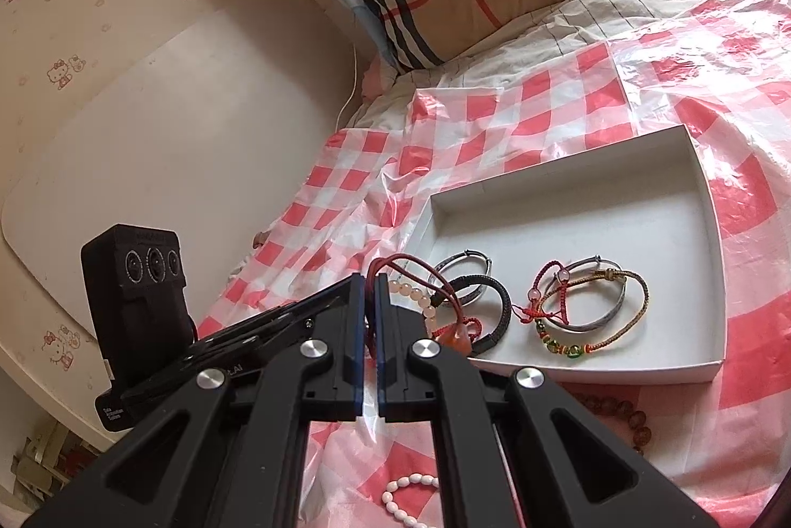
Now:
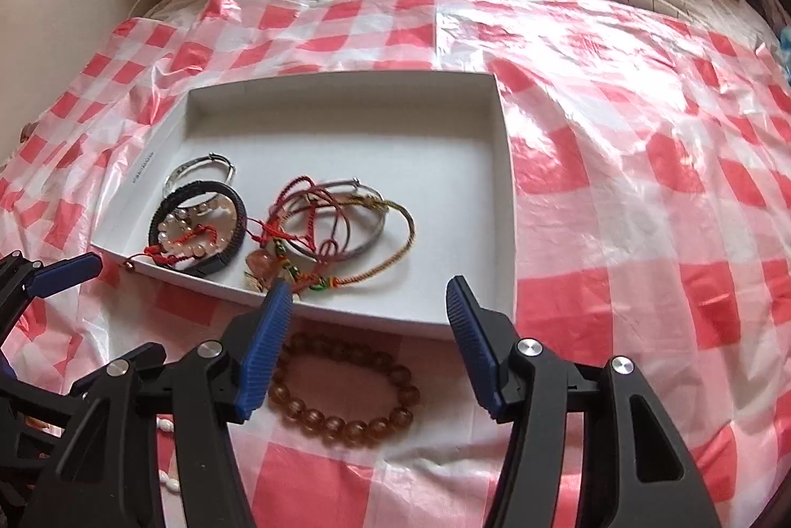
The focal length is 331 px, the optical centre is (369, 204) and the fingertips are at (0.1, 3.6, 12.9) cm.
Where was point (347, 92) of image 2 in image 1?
[573, 175]
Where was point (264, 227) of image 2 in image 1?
[526, 311]
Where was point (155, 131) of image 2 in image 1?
[408, 236]
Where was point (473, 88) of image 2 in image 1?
[672, 142]
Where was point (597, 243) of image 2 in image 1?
[787, 266]
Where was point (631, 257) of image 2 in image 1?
out of view
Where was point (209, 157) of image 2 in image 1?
[464, 253]
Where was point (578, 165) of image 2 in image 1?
[766, 191]
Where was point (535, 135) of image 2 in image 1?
[729, 172]
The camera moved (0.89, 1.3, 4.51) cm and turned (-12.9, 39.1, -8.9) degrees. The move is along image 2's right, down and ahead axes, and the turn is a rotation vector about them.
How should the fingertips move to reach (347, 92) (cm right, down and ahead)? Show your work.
Same point in image 1: (573, 175)
Lens distortion: too large to triangulate
Estimated depth ≈ 26.1 cm
Right of the camera ≈ -1.8 cm
Down from the camera ≈ -9.2 cm
From the fingertips = (right, down, depth) - fingertips = (-1.8, -9.2, 26.1) - (0.1, 3.6, 12.9) = (-1.9, -12.8, 13.2) cm
Between the fingers? no
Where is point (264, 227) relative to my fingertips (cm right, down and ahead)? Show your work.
Same point in image 1: (526, 311)
Lens distortion: too large to triangulate
Estimated depth ≈ 19.5 cm
Right of the camera ≈ -6.4 cm
Down from the camera ≈ 1.4 cm
From the fingertips = (right, down, depth) - fingertips = (-6.4, 1.4, 19.5) - (0.1, 3.6, 12.9) = (-6.5, -2.2, 6.6) cm
Between the fingers? no
